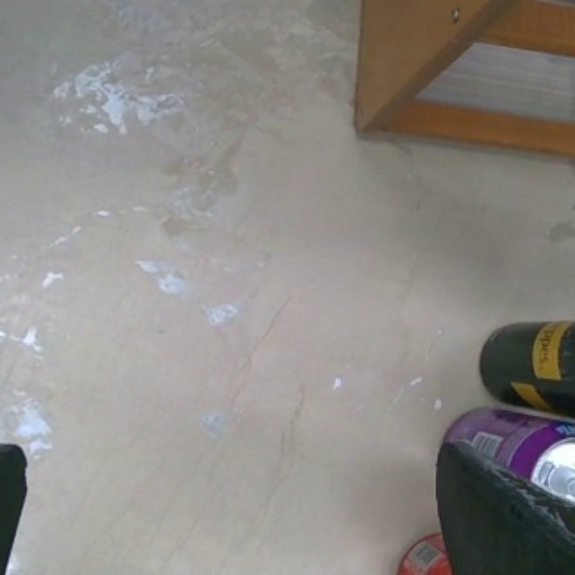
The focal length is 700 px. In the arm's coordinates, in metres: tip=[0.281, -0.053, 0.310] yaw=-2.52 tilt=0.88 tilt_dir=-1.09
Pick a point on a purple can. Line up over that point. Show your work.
Purple can: at (558, 456)
Where the gripper would land: (169, 399)
Offset right in the image ≈ 0.196 m
Offset up in the image ≈ -0.026 m
Image right, in the arm's axes = (cos(yaw), sin(yaw)) = (cos(-2.52), sin(-2.52)) = (-0.813, -0.582)
Image up, in the arm's axes = (-sin(yaw), cos(yaw)) = (0.582, -0.813)
Move = offset right · image right + offset up · image up = 0.196 · (-0.813, -0.582) + (-0.026) · (0.582, -0.813) = (-0.174, -0.093) m
Target = tip + move = (0.281, -0.053) + (-0.174, -0.093) = (0.107, -0.146) m
Length of the move = √((-0.174)² + (-0.093)²) = 0.197 m
Lined up before moving (within 0.02 m)? 0.197 ≥ 0.02, so no
